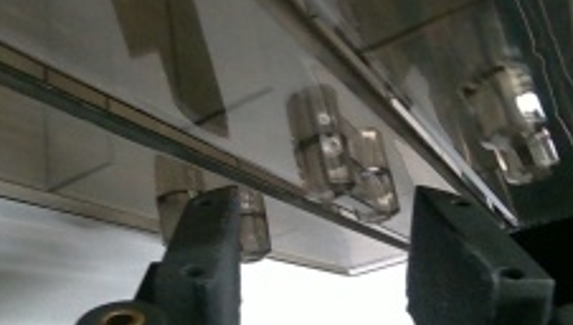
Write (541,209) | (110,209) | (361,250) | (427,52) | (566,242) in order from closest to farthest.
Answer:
(427,52), (110,209), (541,209), (361,250), (566,242)

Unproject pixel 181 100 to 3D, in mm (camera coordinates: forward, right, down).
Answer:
(74, -14, -8)

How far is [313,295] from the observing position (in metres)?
0.210

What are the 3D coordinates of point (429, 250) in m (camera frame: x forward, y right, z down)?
(0.089, 0.023, 0.014)

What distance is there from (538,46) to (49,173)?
8.1 cm

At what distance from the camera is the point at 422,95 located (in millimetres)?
94

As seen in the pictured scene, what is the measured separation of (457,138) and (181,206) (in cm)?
5.1

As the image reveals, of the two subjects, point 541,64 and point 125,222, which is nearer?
point 541,64

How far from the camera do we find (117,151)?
8.8 centimetres

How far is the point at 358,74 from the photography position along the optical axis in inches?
3.37

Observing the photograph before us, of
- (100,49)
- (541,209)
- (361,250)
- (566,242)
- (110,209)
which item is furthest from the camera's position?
(566,242)

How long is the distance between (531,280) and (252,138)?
0.045 meters

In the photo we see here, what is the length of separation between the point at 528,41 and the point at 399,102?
0.83 inches

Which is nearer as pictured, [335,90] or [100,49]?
[100,49]

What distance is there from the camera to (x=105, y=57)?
0.206 ft

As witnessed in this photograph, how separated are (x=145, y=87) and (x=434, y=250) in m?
0.051

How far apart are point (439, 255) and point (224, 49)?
0.150 ft

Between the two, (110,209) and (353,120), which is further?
(110,209)

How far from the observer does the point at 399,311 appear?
290 millimetres

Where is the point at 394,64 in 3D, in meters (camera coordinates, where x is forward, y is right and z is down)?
(0.084, 0.016, -0.014)

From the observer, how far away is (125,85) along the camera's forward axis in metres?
0.069

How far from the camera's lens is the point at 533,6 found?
2.99 inches

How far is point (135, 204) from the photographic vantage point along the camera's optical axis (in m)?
0.115
